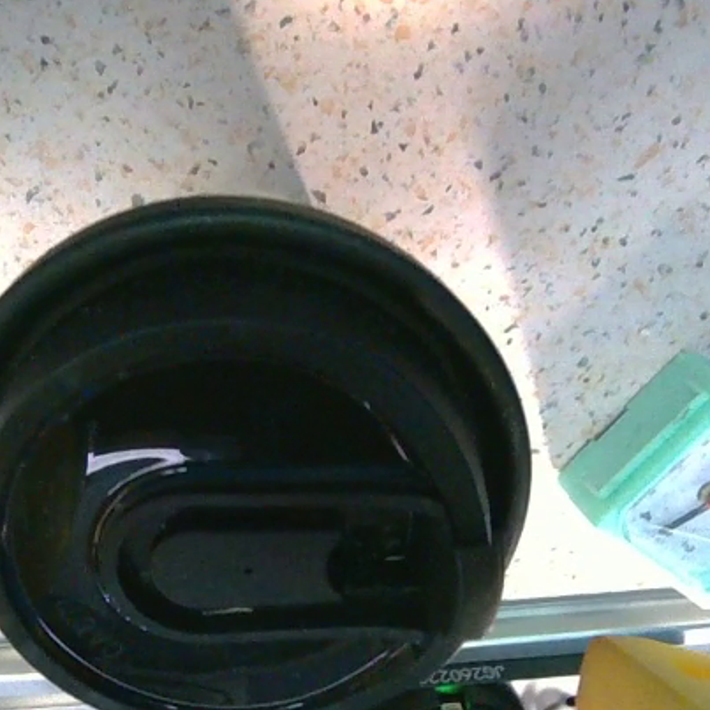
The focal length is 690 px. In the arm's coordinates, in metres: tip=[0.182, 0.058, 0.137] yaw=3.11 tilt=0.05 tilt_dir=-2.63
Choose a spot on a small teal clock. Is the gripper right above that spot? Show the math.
Small teal clock: at (700, 476)
Where the gripper would land: (275, 653)
Offset right in the image: about 0.134 m
Offset up in the image: about -0.034 m, ignoring height (the point only appears above the landing spot because of the viewpoint)
Image right, in the arm's axes = (cos(yaw), sin(yaw)) = (cos(3.11), sin(3.11)) = (-1.000, 0.032)
Image up, in the arm's axes = (-sin(yaw), cos(yaw)) = (-0.032, -1.000)
Move = offset right * image right + offset up * image up = 0.134 * (-1.000, 0.032) + (-0.034) * (-0.032, -1.000) = (-0.133, 0.038) m
Goal = tip + move = (0.182, 0.058) + (-0.133, 0.038) = (0.049, 0.096) m
Length of the move = sqrt((-0.133)^2 + 0.038^2) = 0.138 m
Lined up (within 0.02 m)? 0.138 >= 0.02, so no
